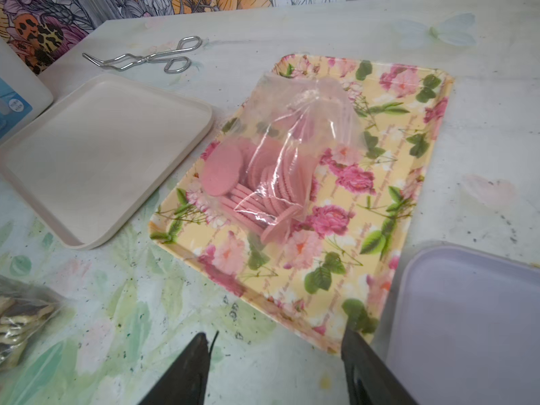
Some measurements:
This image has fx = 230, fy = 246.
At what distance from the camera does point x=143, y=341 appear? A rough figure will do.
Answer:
About 0.18 meters.
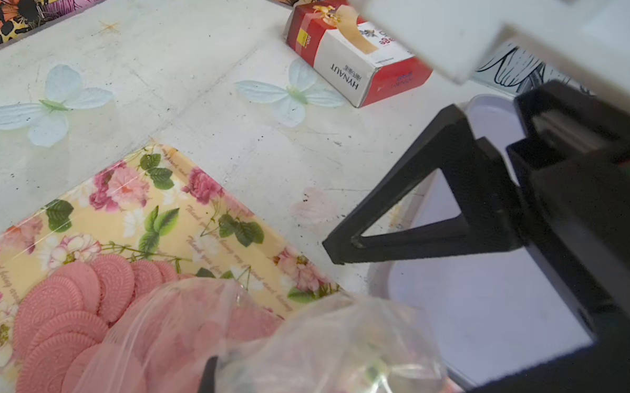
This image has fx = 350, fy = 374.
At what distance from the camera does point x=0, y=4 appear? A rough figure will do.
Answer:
About 0.32 meters.
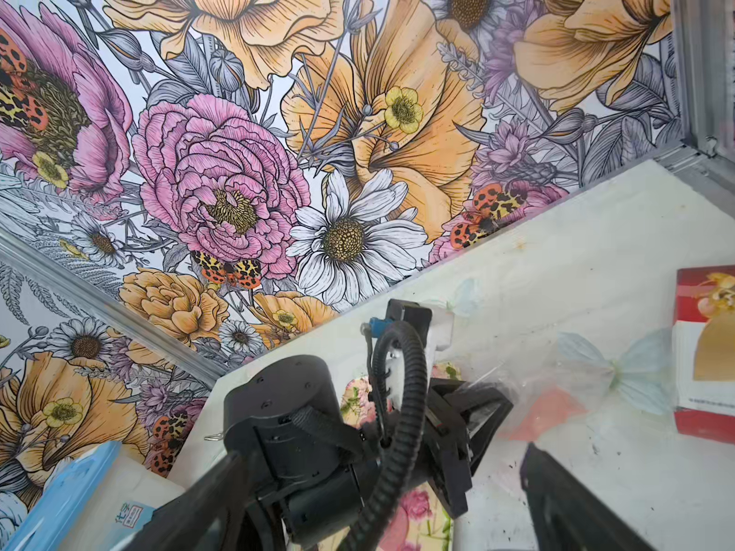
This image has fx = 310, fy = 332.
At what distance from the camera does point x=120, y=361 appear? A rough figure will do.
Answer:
About 0.83 meters.
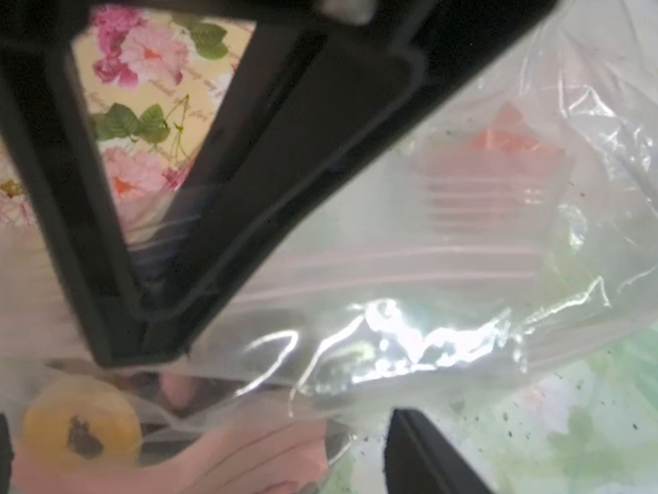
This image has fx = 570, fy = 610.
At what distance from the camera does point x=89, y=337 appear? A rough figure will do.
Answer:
About 0.09 meters.
